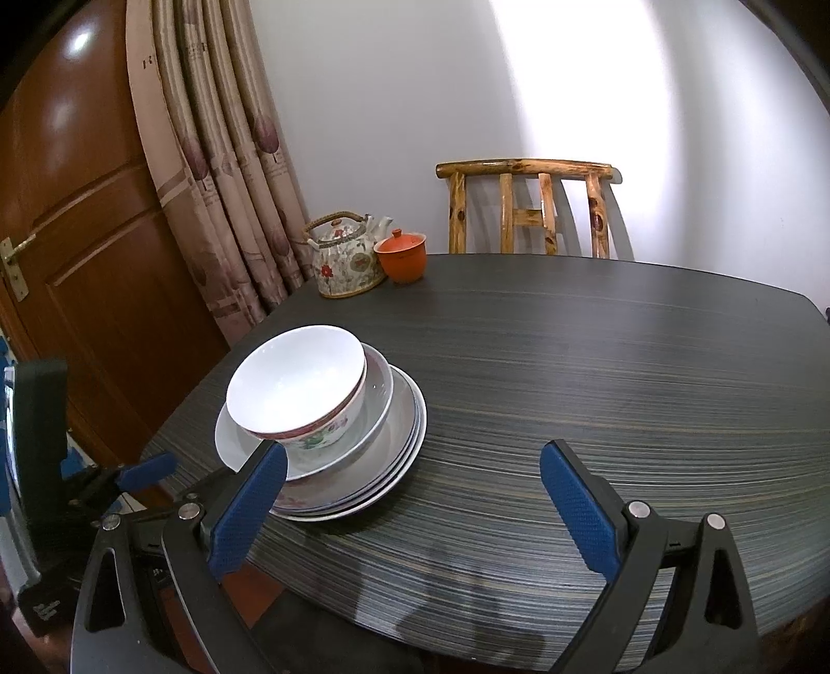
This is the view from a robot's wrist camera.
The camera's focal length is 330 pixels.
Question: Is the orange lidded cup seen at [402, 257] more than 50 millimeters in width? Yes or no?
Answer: yes

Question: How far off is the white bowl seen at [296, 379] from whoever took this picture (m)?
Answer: I'd say 0.245 meters.

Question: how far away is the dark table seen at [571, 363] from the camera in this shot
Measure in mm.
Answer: Maybe 315 millimeters.

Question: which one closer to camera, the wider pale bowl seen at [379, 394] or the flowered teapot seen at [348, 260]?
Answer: Looks like the wider pale bowl.

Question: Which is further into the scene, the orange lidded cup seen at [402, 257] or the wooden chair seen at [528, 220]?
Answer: Farther: the wooden chair

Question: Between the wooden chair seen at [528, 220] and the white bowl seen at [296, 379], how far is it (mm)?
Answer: ~577 millimeters

